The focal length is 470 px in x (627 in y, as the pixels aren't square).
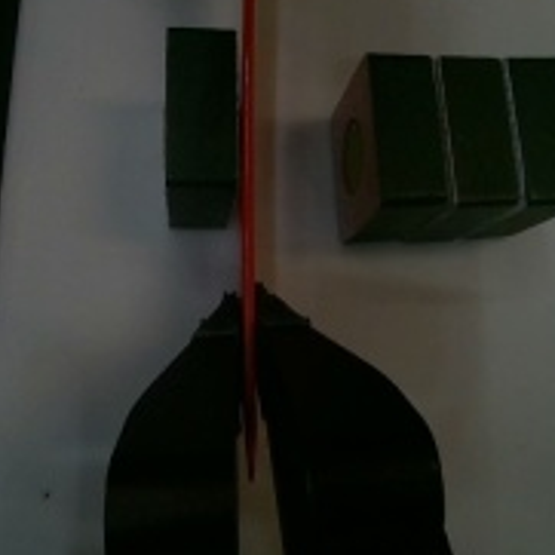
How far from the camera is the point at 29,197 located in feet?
0.48

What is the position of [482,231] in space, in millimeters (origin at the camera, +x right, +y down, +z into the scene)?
(68, -12, 164)

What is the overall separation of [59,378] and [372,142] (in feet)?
0.36

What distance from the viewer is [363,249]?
0.17m

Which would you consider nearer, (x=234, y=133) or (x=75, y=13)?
(x=234, y=133)

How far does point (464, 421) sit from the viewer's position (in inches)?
6.51

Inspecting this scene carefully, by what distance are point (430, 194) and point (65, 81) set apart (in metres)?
0.12

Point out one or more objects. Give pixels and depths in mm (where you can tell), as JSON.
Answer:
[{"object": "single block", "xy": [206, 124], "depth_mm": 124}, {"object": "red toy knife", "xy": [246, 105]}]

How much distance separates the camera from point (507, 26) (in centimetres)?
18.9

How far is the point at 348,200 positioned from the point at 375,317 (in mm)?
31

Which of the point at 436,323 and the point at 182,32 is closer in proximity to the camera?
the point at 182,32

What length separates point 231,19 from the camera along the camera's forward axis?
0.17 meters

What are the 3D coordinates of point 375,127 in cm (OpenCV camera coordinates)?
(2.8, -3.2, 13.6)

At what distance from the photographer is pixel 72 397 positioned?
143 mm

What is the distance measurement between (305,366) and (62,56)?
12.0 cm

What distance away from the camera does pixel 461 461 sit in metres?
0.16

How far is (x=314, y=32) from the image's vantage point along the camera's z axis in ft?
0.57
